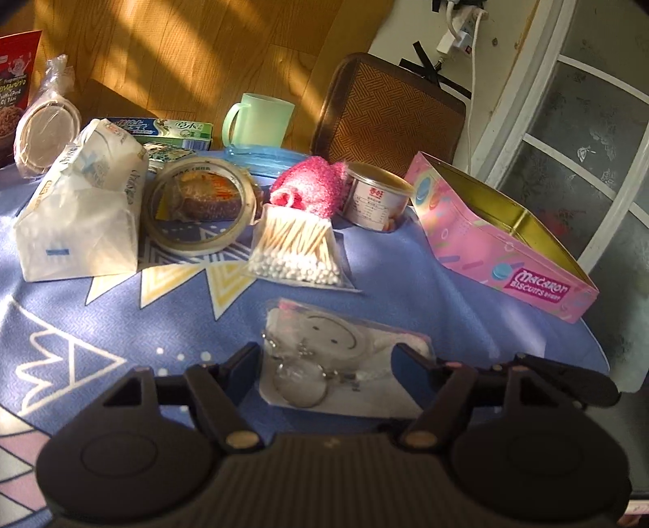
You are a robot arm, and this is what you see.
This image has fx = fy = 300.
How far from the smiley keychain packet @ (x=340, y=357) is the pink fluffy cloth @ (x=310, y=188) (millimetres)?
158 mm
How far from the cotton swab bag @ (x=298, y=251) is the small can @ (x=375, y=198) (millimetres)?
136 mm
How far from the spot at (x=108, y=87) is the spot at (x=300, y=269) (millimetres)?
462 mm
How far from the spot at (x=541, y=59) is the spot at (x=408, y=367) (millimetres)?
914 mm
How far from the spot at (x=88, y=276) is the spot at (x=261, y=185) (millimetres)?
236 mm
